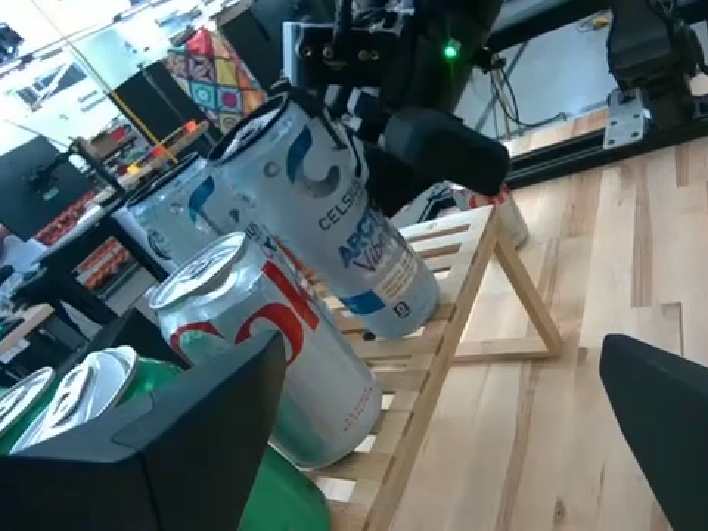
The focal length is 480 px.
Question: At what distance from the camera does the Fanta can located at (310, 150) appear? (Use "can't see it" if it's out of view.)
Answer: can't see it

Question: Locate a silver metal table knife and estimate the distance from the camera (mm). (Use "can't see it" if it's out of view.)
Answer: can't see it

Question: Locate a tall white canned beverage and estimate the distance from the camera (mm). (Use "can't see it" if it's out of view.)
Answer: (331, 207), 246 millimeters

